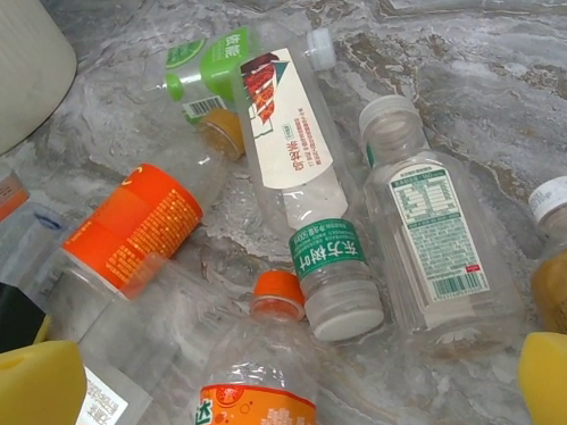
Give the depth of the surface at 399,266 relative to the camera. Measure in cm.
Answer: Roughly 21.6 centimeters from the viewpoint.
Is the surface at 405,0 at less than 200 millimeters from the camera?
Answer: No
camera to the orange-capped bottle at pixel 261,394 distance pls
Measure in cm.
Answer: Around 20.8 centimeters.
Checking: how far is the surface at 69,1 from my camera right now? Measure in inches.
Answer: 24.6 inches from the camera.
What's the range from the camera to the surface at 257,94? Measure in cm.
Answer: 29.7 centimeters from the camera.
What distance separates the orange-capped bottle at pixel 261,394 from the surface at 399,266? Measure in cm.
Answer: It's about 8.8 centimeters.
